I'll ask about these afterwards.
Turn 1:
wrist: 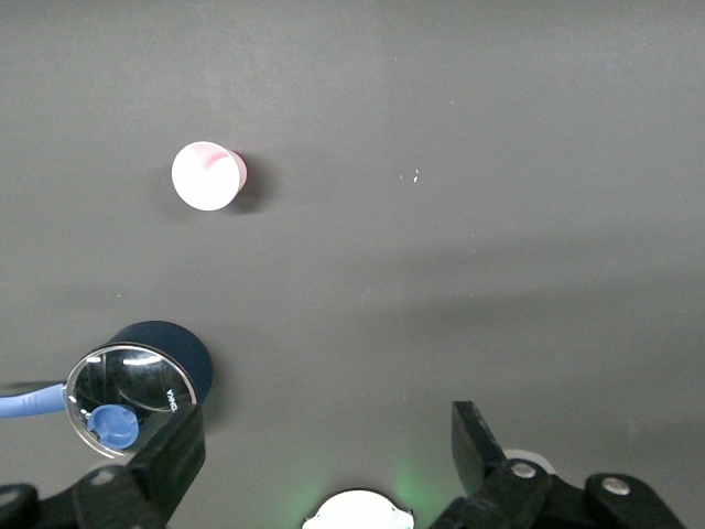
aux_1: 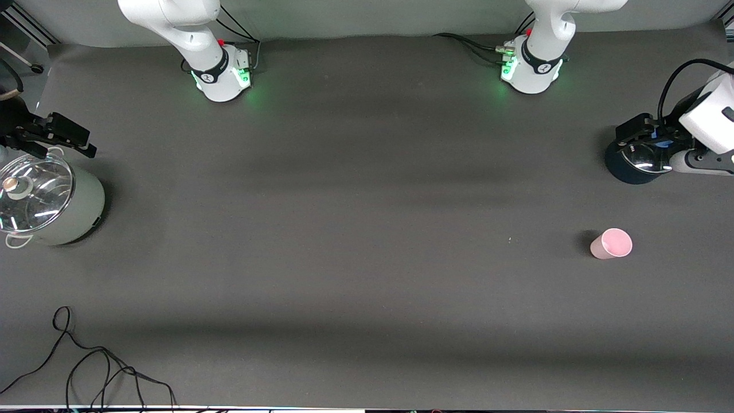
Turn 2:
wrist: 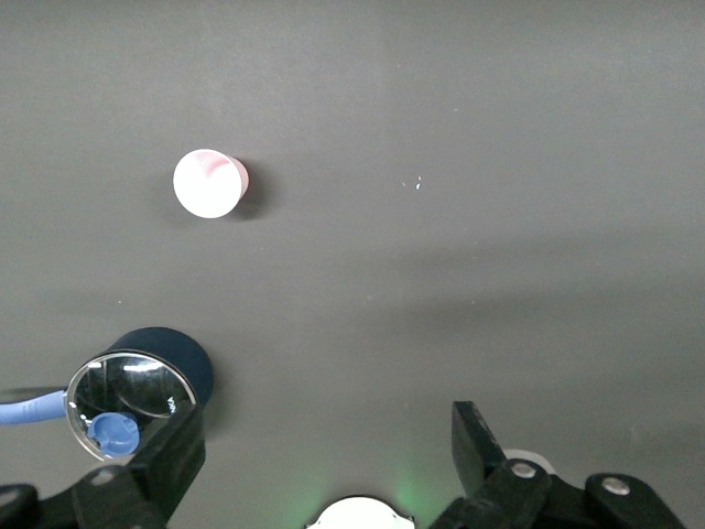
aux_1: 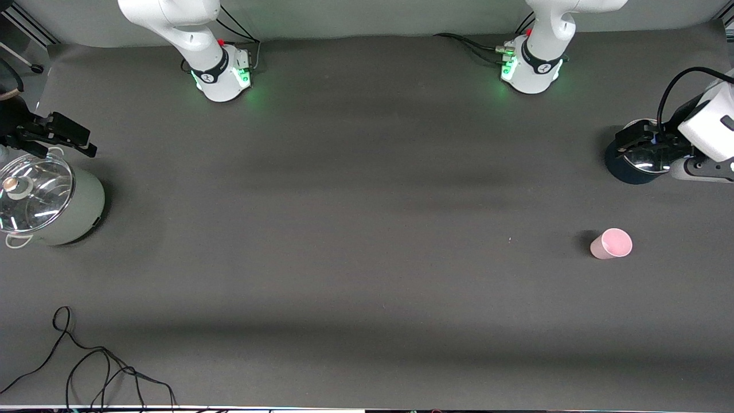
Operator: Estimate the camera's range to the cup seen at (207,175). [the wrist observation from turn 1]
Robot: 49.8 centimetres
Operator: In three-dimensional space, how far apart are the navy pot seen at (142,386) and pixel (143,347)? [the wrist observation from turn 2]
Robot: 5.1 centimetres
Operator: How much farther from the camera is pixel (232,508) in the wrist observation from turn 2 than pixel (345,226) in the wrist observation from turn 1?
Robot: 13.3 centimetres
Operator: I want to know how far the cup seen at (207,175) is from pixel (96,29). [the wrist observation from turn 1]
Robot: 22.7 centimetres
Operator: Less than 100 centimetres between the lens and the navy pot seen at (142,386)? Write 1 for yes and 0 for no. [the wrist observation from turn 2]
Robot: 1
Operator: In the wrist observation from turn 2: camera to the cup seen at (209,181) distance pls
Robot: 49.8 centimetres
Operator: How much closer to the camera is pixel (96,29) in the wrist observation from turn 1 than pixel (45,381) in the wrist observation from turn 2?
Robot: 13.3 centimetres
